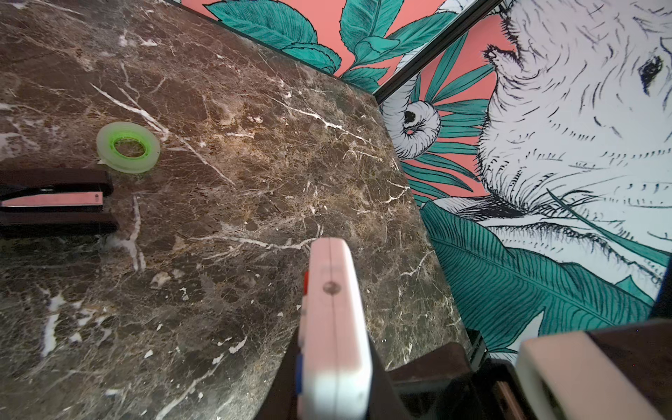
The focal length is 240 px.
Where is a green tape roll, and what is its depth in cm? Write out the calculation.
Position in the image: (117, 132)
Opposite edges: (121, 171), (133, 123)
Size in pixels = sqrt((133 - 121)^2 + (171 - 123)^2) = 49 px
True size: about 5.2 cm
Depth = focal length * true size / size in pixels = 240 * 5.2 / 49 = 25.5 cm
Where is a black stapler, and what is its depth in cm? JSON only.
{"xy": [50, 200], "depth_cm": 18.5}
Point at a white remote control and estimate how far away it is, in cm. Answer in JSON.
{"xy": [334, 369], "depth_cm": 4.7}
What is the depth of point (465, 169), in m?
0.649
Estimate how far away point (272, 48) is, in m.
0.490
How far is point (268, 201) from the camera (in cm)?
34.5
